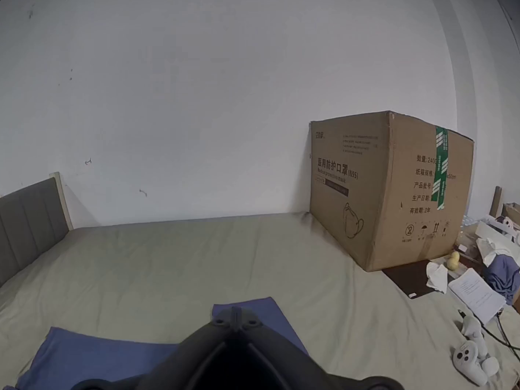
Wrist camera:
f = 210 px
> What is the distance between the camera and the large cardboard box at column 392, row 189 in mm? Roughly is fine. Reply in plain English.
The distance between the camera and the large cardboard box at column 392, row 189 comes out to 476 millimeters.
